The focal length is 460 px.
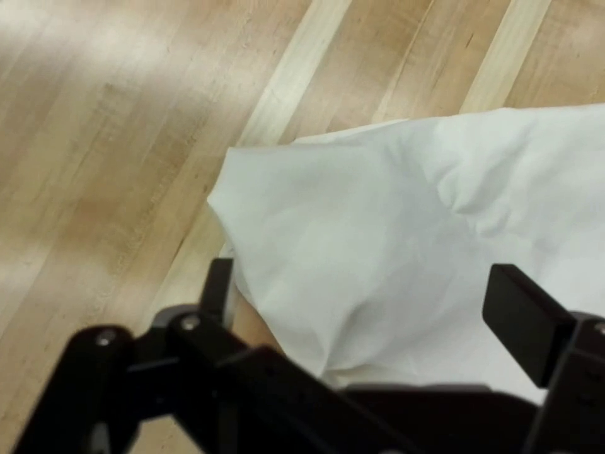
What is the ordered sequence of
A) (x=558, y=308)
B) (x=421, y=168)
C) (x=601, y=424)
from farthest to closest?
1. (x=421, y=168)
2. (x=558, y=308)
3. (x=601, y=424)

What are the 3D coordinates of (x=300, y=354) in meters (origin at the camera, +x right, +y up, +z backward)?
(-0.001, -0.070, -0.253)

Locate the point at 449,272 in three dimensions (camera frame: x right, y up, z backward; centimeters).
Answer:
(8.1, -2.5, -26.0)

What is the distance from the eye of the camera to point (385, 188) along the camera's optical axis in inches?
10.19

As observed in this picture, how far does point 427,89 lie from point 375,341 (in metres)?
0.198

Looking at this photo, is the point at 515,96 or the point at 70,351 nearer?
the point at 70,351

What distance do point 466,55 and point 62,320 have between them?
1.138ft

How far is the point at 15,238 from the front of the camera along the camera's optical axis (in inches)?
12.28

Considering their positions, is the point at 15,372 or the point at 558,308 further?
the point at 15,372

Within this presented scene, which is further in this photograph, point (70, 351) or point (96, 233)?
point (96, 233)

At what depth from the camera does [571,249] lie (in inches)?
11.59

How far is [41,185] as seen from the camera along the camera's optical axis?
318 mm

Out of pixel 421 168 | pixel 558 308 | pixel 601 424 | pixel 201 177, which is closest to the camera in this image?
pixel 601 424

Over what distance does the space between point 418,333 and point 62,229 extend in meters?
0.245

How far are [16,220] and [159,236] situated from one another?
0.100 m

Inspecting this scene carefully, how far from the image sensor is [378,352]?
0.249 meters

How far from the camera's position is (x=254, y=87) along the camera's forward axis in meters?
0.338

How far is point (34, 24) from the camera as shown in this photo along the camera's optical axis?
1.090 ft

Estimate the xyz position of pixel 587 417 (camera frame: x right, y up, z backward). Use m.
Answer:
(0.048, -0.032, -0.081)

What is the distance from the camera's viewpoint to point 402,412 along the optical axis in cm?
8.9

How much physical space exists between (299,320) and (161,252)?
12.2cm

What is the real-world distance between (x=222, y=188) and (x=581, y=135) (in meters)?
0.211

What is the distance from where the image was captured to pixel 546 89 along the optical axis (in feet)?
1.159
